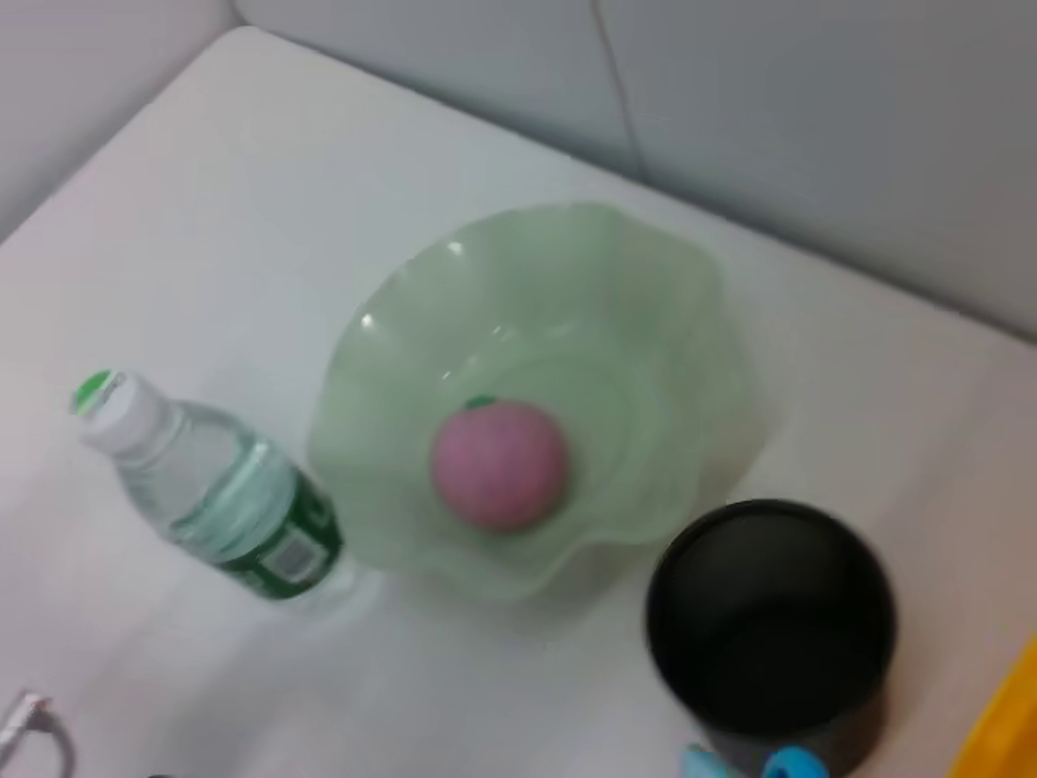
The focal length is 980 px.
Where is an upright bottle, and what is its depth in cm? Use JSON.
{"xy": [213, 488], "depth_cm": 41.0}
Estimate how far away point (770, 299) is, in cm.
51.5
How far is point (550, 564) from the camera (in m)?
0.436
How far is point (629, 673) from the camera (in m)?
0.438
